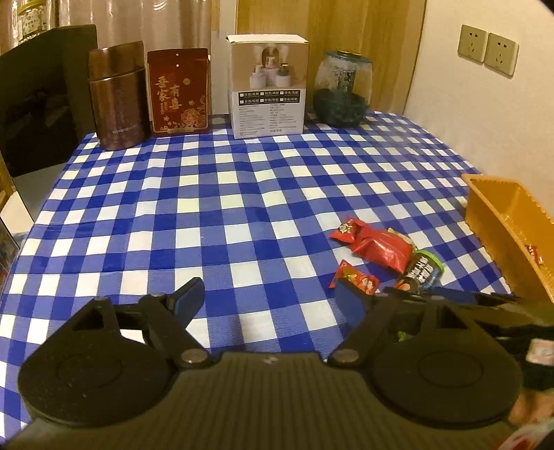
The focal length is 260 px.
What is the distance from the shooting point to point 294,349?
192mm

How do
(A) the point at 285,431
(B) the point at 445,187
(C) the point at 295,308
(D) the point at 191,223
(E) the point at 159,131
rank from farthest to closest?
(E) the point at 159,131 → (B) the point at 445,187 → (D) the point at 191,223 → (C) the point at 295,308 → (A) the point at 285,431

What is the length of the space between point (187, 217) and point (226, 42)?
12.37 inches

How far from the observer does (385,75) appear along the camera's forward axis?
578mm

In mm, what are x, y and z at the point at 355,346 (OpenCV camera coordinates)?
(24, 36, 64)

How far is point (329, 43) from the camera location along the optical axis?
0.489 meters

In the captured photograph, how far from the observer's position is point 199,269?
9.61 inches

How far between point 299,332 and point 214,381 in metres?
0.168

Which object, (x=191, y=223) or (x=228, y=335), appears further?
(x=191, y=223)

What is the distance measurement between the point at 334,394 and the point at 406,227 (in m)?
0.309

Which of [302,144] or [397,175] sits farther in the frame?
[302,144]

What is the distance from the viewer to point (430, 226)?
309 mm

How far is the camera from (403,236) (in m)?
0.283

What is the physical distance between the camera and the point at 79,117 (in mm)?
536

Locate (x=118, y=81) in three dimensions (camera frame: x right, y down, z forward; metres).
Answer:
(-0.260, -0.236, 0.339)

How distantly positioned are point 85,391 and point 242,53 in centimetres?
44.3

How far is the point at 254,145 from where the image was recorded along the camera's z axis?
440 mm

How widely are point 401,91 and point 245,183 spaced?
593mm

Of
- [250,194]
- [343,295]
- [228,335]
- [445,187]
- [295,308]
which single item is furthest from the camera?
[445,187]

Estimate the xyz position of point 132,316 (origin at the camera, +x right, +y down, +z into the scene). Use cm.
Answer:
(-5.3, 3.7, 8.4)

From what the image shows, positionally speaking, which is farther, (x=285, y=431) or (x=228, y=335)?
(x=228, y=335)

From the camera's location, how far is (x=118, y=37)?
0.903 meters

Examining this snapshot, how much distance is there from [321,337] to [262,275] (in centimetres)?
8.4
